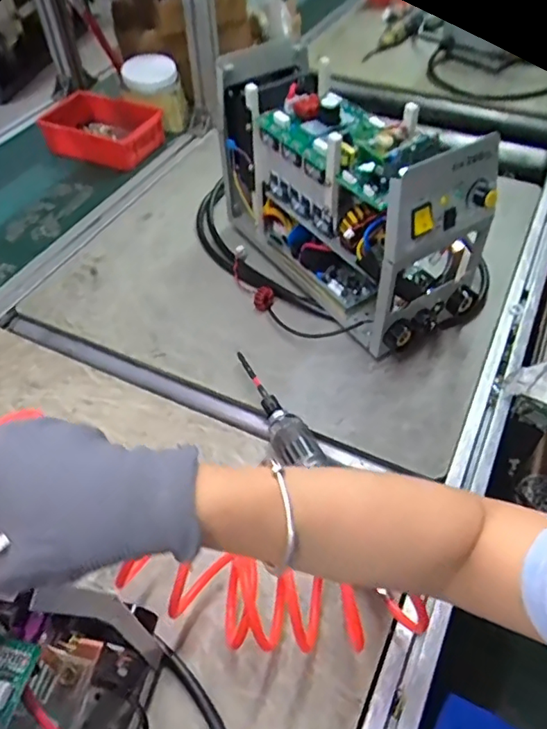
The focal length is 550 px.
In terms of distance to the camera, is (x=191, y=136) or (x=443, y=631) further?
(x=191, y=136)

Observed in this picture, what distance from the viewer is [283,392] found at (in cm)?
67.1

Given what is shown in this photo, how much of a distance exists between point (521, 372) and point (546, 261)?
0.909 feet

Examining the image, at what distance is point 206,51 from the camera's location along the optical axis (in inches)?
39.21

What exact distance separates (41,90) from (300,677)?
48.68 inches

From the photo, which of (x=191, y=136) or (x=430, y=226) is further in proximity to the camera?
(x=191, y=136)

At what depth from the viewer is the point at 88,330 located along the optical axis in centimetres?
72.2

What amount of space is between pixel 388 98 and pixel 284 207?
2.519ft

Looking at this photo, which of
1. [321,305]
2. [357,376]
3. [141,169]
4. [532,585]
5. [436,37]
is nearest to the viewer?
[532,585]

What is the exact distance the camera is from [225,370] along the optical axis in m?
0.67

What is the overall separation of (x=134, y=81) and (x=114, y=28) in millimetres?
176

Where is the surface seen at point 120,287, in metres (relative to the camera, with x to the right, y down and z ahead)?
(-0.216, -0.109, 0.776)

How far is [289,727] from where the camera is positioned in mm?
431

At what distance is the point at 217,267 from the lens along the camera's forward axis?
0.80m

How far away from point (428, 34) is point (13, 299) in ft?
3.84

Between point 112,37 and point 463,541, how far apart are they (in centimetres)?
120.2

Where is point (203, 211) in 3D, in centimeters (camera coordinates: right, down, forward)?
(-11.2, -24.3, 87.3)

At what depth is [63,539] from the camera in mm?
239

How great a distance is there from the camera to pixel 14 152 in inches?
40.97

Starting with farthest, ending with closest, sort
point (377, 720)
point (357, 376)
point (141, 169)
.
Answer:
1. point (141, 169)
2. point (357, 376)
3. point (377, 720)

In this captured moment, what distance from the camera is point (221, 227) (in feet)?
2.87

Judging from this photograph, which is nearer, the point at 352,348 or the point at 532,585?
the point at 532,585

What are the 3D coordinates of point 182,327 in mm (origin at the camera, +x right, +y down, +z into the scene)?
(-119, -49, 719)
